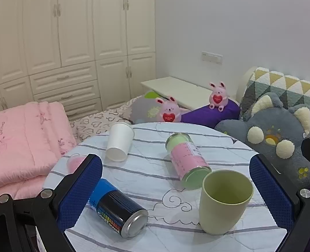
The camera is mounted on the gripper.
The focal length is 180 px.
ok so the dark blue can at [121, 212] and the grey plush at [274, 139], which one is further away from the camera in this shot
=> grey plush
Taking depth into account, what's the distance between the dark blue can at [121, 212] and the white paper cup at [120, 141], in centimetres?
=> 20.9
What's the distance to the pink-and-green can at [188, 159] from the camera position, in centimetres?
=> 35.2
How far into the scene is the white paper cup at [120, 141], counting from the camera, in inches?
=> 17.2
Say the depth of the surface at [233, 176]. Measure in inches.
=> 10.4
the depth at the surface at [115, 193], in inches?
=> 11.4
